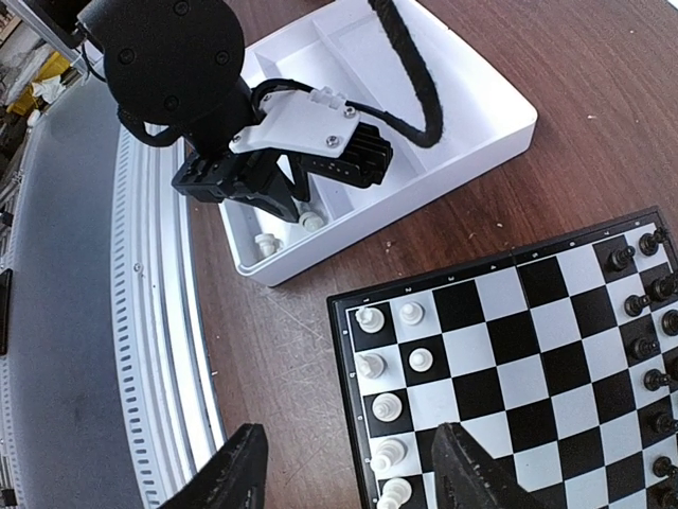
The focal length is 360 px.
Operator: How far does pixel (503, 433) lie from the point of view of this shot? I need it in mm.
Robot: 202 millimeters
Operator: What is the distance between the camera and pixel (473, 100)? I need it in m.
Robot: 0.304 meters
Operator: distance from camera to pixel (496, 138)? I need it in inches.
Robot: 9.7 inches
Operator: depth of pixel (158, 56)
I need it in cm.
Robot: 11.1 centimeters
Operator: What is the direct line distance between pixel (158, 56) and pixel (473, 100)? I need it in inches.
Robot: 11.1 inches
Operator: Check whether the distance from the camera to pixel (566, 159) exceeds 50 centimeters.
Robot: no
